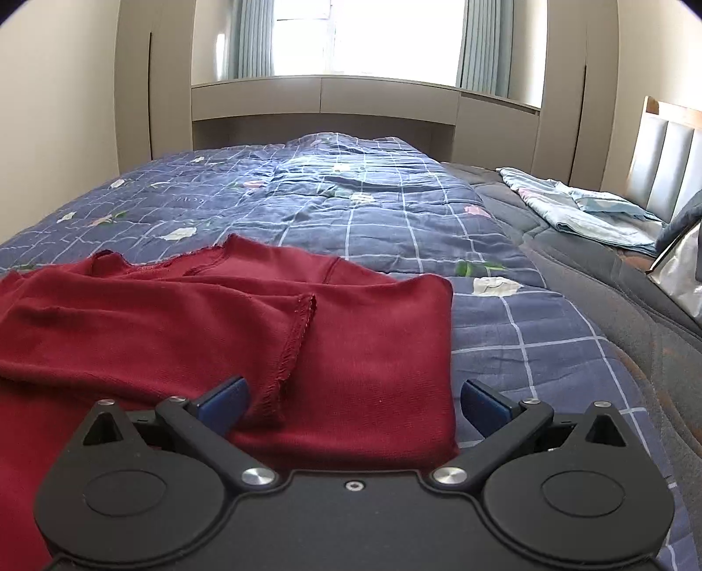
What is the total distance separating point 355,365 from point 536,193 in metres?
0.812

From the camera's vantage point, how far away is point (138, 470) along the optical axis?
49mm

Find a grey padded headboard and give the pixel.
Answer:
(667,158)

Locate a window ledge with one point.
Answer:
(351, 97)

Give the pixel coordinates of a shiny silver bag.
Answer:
[682, 272]

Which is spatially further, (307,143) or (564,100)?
(564,100)

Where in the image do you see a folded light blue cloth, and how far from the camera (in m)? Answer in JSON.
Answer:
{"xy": [584, 207], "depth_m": 0.705}

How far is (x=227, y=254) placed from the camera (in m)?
0.285

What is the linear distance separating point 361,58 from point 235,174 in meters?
1.658

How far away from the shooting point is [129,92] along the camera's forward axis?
1.217 metres

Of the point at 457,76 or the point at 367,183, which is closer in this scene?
the point at 367,183

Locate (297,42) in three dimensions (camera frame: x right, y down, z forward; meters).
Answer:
(-0.378, -1.692, 1.615)

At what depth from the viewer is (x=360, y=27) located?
1557 mm

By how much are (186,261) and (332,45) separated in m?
2.113

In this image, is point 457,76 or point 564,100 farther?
point 457,76

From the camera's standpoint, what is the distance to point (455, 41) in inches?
59.97

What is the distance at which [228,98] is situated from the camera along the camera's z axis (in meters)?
1.331

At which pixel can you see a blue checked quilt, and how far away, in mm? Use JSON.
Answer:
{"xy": [351, 211], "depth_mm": 403}

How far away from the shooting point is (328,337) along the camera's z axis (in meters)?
0.178

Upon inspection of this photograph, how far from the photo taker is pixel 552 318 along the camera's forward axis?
0.221m

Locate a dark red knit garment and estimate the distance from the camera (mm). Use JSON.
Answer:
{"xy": [351, 334], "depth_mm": 181}

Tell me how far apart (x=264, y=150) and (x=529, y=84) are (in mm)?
1583

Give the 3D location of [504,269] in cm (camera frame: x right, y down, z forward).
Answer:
(14.7, -3.2, 29.9)
